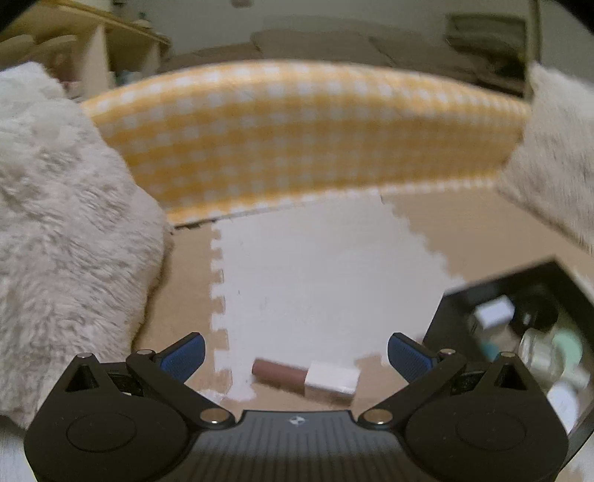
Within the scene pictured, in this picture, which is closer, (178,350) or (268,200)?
(178,350)

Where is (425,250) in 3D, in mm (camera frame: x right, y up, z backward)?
(178, 28, -351)

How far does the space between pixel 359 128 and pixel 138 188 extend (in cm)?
32.1

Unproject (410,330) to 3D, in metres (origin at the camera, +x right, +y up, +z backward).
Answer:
(0.115, -0.060, -0.258)

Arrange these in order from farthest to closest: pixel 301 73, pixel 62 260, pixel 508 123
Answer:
1. pixel 508 123
2. pixel 301 73
3. pixel 62 260

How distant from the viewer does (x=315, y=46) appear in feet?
3.793

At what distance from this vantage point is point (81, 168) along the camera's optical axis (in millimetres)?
200

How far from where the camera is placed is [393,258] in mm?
343

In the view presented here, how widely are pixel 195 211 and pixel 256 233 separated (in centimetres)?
11.9

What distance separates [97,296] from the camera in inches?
7.61

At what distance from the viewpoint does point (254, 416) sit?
6.1 cm

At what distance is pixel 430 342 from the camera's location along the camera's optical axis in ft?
0.749

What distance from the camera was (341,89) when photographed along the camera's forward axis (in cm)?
31.4

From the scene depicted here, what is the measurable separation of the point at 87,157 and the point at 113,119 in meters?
0.103

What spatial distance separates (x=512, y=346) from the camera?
22.1 centimetres

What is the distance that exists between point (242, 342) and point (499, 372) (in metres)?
0.226

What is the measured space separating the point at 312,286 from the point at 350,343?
0.086 m

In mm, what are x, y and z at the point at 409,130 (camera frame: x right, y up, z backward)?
(182, 225, -375)

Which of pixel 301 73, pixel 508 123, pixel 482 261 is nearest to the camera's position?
pixel 301 73

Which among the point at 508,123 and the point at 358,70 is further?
the point at 508,123

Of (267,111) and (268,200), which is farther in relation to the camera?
(268,200)

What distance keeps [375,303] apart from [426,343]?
74 millimetres

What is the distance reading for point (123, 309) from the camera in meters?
0.221
